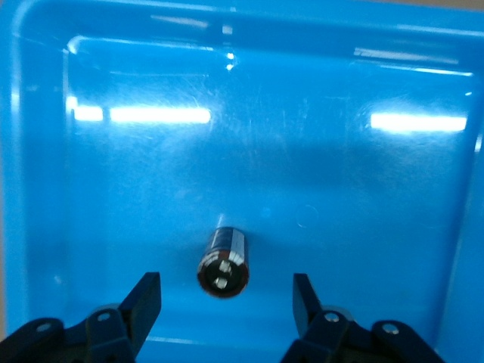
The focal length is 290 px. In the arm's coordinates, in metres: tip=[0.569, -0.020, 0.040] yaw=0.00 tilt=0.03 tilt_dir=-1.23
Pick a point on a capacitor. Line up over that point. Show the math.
Capacitor: at (222, 275)
Spot straight below the gripper: (226, 295)
Error right in the picture ≈ -0.002 m
Error up in the picture ≈ 0.011 m
Picture right, in the arm's axes = (cos(yaw), sin(yaw)) = (cos(0.00), sin(0.00)) = (1.000, 0.000)
Picture up, in the arm's axes = (-sin(yaw), cos(yaw)) = (0.000, 1.000)
Move = error right × picture right + error up × picture up = -0.002 × (1.000, 0.000) + 0.011 × (0.000, 1.000) = (-0.002, 0.011) m
New position = tip + move = (0.569, -0.020) + (-0.002, 0.011) = (0.567, -0.009) m
Distance to move = √((-0.002)² + 0.011²) = 0.011 m
Lined up to begin with (within 0.02 m)? 0.011 < 0.02, so yes
